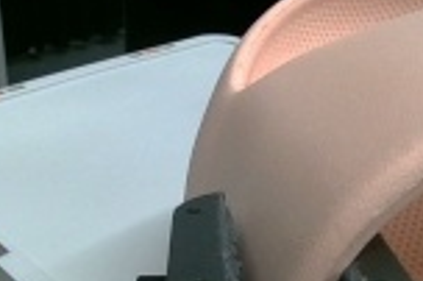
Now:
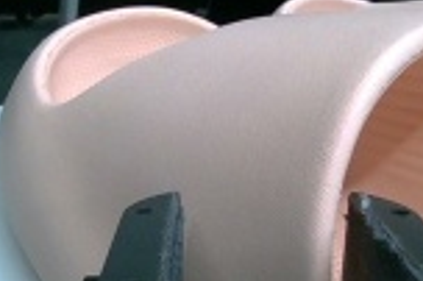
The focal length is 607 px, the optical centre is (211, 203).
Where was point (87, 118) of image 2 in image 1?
moved
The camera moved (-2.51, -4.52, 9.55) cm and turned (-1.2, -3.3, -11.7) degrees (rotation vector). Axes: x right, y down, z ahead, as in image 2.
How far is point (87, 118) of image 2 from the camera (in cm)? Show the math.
In image 1: it moved, so can't triangulate
Estimated depth: about 13.8 cm
